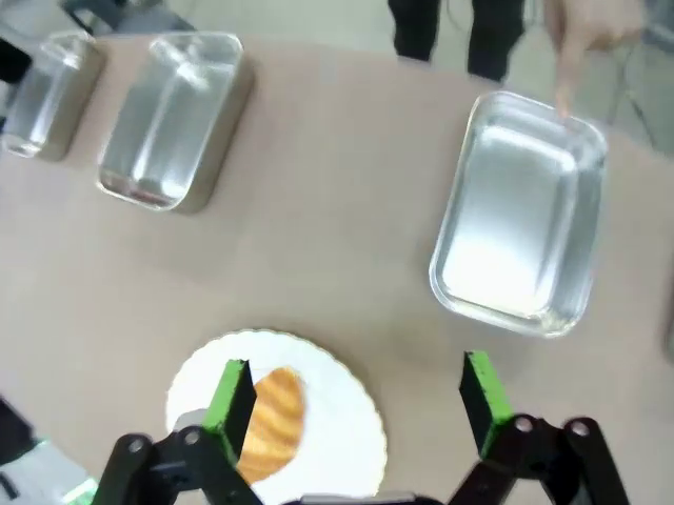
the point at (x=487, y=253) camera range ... 32 centimetres
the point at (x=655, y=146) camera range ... 106 centimetres
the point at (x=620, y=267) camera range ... 29 centimetres
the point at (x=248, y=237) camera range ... 36 centimetres
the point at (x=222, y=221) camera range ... 36 centimetres
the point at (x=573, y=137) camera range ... 28 centimetres
